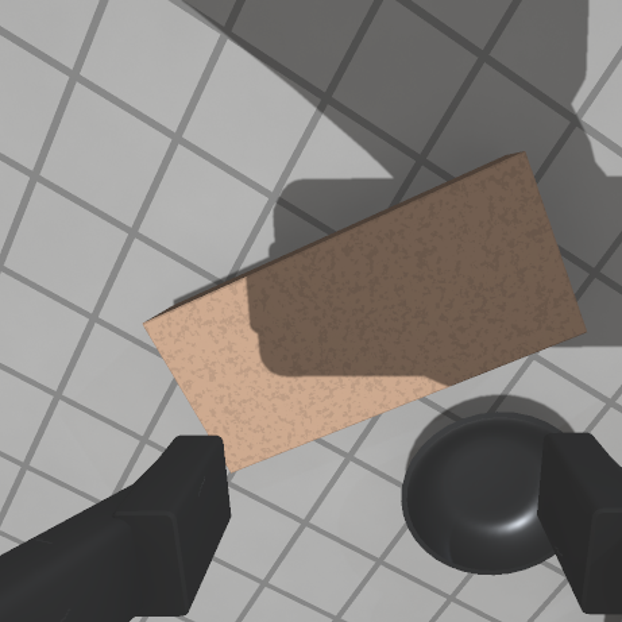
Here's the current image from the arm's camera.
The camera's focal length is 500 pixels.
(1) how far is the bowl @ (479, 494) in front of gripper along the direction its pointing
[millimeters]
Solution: 136 mm
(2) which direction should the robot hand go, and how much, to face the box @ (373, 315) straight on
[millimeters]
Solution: 4 mm to the left and 9 mm up
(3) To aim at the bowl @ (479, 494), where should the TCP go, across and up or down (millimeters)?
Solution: 53 mm to the right and 99 mm down
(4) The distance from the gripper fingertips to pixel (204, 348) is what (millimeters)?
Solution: 132 mm
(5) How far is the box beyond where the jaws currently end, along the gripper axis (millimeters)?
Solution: 106 mm
